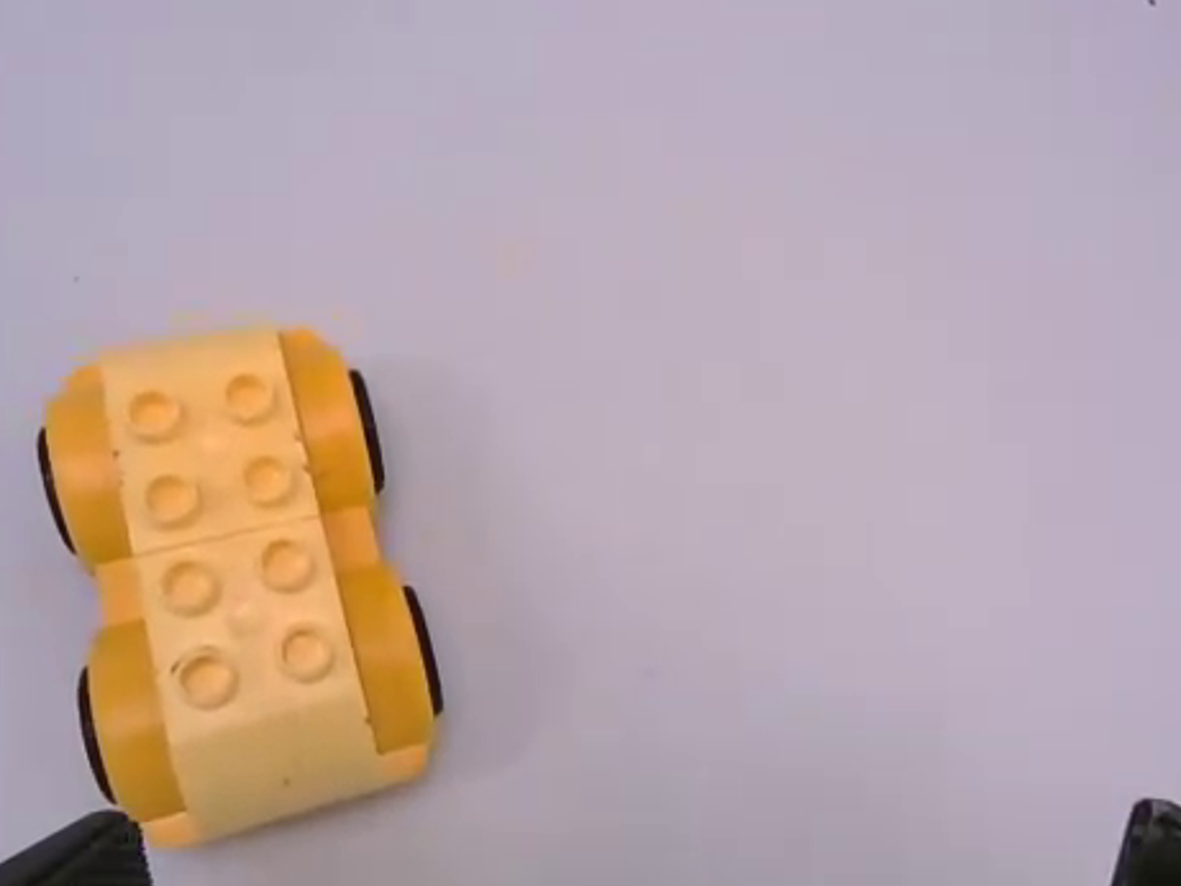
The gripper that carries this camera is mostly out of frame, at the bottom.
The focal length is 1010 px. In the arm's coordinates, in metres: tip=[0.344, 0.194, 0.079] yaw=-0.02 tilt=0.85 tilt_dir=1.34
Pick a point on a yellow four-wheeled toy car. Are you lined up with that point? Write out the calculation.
Yellow four-wheeled toy car: pixel (242, 590)
Spot straight below the gripper: (494, 876)
Gap right in the picture ≈ -0.050 m
Gap up in the picture ≈ 0.045 m
Picture right, in the arm's axes = (cos(yaw), sin(yaw)) = (cos(-0.02), sin(-0.02)) = (1.000, -0.020)
Picture up, in the arm's axes = (-sin(yaw), cos(yaw)) = (0.020, 1.000)
Move = gap right × picture right + gap up × picture up = -0.050 × (1.000, -0.020) + 0.045 × (0.020, 1.000) = (-0.049, 0.046) m
Goal = tip + move = (0.344, 0.194) + (-0.049, 0.046) = (0.295, 0.240) m
Length of the move = √((-0.049)² + 0.046²) = 0.067 m
Lined up (within 0.02 m)? 0.067 ≥ 0.02, so no
